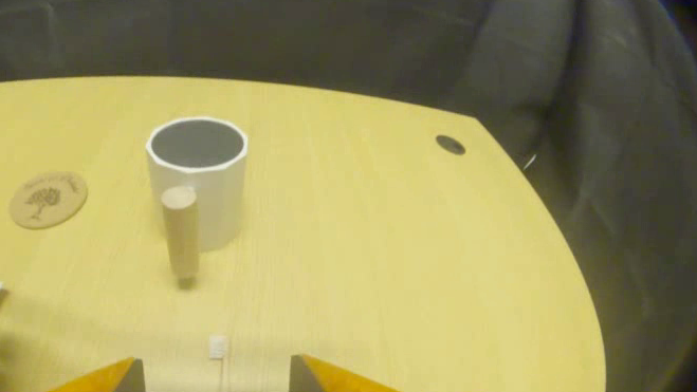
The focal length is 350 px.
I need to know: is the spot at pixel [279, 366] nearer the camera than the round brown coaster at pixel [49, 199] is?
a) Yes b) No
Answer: a
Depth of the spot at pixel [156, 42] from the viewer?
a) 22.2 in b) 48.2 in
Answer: a
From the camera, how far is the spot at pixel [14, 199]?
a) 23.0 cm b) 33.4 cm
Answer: a
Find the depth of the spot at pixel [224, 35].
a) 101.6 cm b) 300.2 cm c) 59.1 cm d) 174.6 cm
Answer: c
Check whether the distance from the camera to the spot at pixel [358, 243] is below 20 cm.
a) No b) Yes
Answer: a
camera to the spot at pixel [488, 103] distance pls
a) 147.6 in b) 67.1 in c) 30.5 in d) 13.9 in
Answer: c
